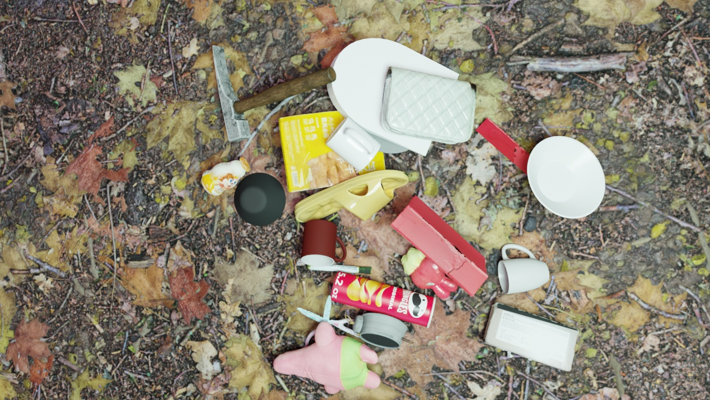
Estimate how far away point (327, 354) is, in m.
1.071
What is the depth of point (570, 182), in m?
1.030
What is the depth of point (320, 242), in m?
1.083
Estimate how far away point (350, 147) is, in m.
1.010
